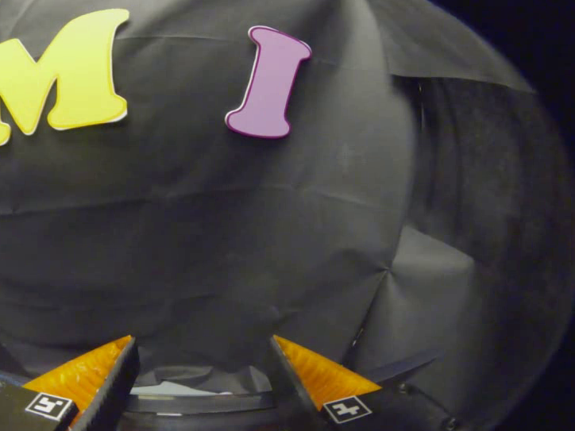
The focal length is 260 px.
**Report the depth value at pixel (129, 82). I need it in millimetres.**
Looks like 320 mm.

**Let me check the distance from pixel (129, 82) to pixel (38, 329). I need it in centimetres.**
Straight line: 76.7 cm.

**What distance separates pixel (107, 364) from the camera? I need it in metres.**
Estimated at 0.079 m.

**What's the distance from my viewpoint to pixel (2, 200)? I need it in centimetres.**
It's about 26.1 cm away.

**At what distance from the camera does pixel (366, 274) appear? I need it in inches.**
It's 22.6 in away.

